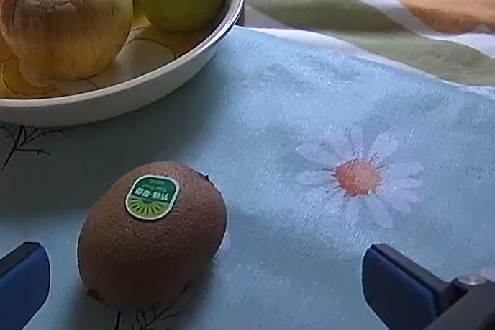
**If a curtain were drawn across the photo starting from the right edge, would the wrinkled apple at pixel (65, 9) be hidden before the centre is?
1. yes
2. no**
2

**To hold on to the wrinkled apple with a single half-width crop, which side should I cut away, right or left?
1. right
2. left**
1

